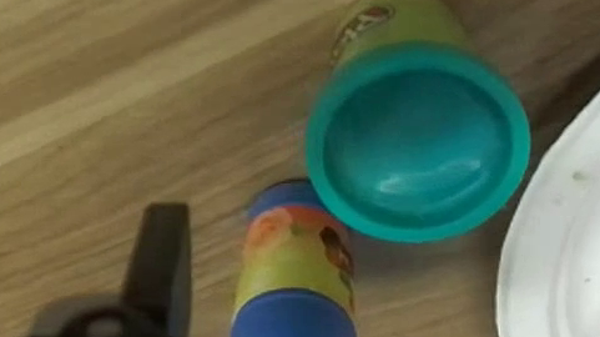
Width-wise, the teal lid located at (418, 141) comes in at 5.0 cm.
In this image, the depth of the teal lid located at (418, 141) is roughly 21.2 cm.
